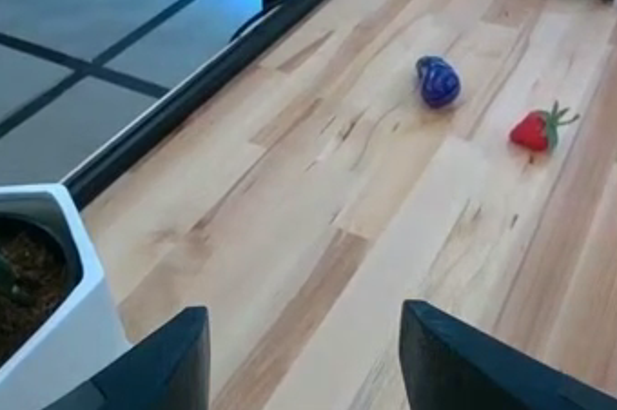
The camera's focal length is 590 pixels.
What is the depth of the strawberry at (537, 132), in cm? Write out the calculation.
True span ≈ 4.5 cm
Edges: (525, 148), (558, 107)
Apparent span = √((558 − 525)² + (148 − 107)²) = 53 px
Depth = focal length × true span ÷ apparent span = 590 × 4.5 ÷ 53 = 50.1 cm
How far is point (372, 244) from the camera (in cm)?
45.0
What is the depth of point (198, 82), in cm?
60.3
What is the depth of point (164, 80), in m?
2.259
